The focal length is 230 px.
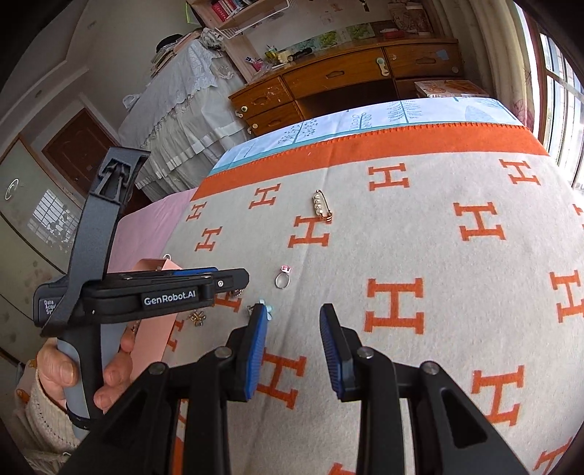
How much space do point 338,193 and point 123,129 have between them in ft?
8.016

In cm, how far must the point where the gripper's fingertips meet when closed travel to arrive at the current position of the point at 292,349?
6.1

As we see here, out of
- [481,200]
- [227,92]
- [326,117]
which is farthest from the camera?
[227,92]

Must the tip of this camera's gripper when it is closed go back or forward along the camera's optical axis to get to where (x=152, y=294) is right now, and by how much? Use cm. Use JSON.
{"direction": "back", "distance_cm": 2.7}

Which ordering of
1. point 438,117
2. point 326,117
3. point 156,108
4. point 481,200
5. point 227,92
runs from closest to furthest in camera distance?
1. point 481,200
2. point 438,117
3. point 326,117
4. point 227,92
5. point 156,108

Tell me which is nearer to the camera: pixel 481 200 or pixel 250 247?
pixel 481 200

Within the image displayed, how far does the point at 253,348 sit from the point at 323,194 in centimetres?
21.4

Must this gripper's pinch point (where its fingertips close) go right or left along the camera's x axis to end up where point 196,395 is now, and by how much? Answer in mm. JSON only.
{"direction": "left", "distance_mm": 30}

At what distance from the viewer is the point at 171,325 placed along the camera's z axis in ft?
0.838

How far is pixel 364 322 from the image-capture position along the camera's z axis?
15.8 centimetres

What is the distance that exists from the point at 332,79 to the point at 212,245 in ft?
3.090

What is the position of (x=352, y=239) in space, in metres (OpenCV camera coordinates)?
(0.056, -0.012, 0.205)

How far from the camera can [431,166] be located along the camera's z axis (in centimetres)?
20.5

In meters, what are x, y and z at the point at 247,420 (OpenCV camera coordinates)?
(-0.039, 0.144, 0.149)

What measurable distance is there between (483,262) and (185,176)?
174.9 centimetres

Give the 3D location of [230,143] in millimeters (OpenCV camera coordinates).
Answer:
(-375, -652, 1197)

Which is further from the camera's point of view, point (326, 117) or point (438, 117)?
point (326, 117)

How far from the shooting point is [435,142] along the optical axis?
22.1 centimetres

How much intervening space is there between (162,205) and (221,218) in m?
0.833

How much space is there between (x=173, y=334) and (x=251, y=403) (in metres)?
0.154

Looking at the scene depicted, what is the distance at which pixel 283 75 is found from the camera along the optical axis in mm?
817

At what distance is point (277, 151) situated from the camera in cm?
38.9

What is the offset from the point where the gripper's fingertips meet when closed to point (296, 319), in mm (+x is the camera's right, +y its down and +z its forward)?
(2, 21, 58)

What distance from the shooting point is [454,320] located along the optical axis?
0.124 meters

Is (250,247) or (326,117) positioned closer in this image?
(250,247)

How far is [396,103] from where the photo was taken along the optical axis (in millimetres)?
320

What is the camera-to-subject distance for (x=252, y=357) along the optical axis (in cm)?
7.6
